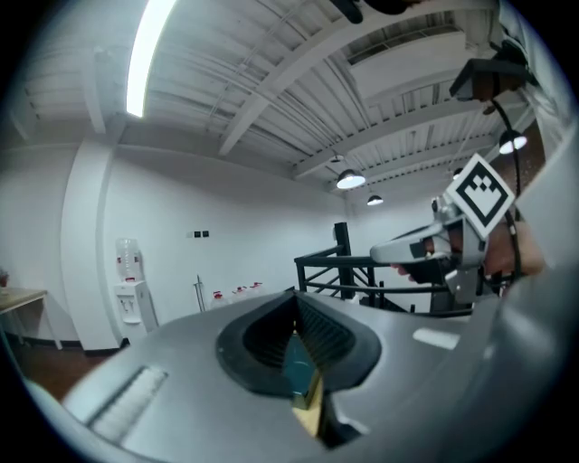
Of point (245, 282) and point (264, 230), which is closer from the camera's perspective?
point (245, 282)

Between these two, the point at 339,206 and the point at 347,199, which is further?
the point at 347,199

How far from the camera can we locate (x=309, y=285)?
3.561 feet

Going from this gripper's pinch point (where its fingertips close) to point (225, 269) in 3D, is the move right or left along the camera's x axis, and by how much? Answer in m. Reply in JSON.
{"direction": "left", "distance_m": 0.932}

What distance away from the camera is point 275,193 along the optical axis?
2.693 meters

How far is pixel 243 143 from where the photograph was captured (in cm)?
206.3

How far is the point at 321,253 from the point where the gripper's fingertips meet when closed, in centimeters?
136.6

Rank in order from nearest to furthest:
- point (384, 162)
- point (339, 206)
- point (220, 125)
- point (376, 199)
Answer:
1. point (220, 125)
2. point (384, 162)
3. point (376, 199)
4. point (339, 206)

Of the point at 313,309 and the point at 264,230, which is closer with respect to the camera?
the point at 313,309

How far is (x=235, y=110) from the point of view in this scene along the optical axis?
138.9cm

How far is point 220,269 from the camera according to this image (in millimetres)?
1751

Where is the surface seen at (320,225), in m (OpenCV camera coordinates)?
(0.882, -0.061, 3.821)

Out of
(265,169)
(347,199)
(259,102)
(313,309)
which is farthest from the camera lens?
(347,199)

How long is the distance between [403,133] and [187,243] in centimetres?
356.6

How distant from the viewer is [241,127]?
1.431m

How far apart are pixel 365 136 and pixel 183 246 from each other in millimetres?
3225

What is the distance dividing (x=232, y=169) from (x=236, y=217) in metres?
0.814

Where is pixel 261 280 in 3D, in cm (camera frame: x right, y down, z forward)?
(-47.7, 91.0, 221.1)

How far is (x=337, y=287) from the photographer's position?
927mm

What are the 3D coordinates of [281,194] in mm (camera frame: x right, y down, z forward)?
(-169, -696, 2816)

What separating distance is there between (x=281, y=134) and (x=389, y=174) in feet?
14.671

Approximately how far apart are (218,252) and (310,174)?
3190mm

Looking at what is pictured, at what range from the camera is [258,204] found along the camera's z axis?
2.369 meters

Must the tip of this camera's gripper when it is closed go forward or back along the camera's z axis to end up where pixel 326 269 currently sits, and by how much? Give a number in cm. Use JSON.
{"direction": "forward", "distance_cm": 138.4}

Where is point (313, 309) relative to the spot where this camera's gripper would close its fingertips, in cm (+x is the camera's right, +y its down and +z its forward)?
(0.8, 0.3, -2.5)

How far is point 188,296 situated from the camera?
1.378 meters

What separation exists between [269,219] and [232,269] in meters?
1.089
